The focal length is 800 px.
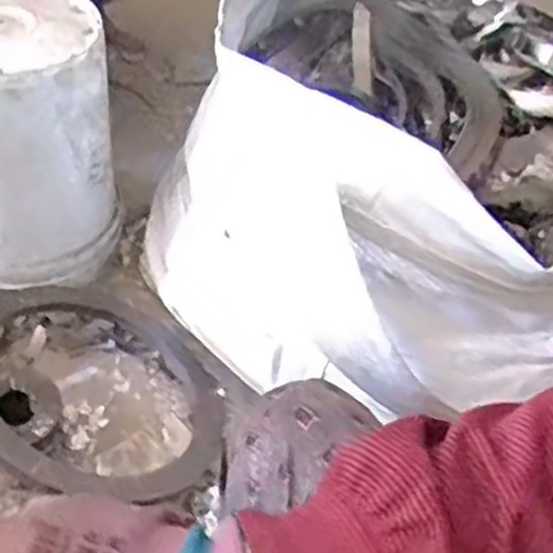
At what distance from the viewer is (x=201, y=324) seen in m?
1.103

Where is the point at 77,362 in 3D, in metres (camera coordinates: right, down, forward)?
(-0.281, 0.123, 1.113)

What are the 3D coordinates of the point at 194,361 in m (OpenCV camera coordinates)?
(-0.115, 0.119, 1.107)

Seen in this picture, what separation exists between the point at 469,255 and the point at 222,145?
0.347 meters

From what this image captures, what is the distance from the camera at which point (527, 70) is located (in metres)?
0.975

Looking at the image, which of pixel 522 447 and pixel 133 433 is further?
pixel 133 433

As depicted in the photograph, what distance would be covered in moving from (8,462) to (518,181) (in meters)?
0.618

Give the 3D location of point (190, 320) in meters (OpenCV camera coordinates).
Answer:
(-0.123, 0.062, 1.125)

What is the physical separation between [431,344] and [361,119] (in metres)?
0.226

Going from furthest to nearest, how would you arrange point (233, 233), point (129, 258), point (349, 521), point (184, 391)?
point (129, 258) → point (184, 391) → point (233, 233) → point (349, 521)

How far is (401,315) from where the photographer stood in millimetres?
772

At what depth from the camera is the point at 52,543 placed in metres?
0.267

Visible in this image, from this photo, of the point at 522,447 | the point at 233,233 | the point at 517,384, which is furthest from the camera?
the point at 233,233

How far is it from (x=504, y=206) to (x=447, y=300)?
0.591ft

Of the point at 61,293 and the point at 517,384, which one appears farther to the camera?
the point at 61,293

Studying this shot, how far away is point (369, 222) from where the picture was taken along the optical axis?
73.8cm

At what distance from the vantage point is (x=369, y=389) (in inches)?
28.50

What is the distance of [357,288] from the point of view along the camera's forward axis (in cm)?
66.7

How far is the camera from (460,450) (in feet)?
1.002

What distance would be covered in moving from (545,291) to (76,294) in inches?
24.10

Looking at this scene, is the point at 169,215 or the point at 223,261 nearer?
the point at 223,261

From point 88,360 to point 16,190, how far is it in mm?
258

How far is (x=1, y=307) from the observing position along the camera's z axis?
1.014 meters
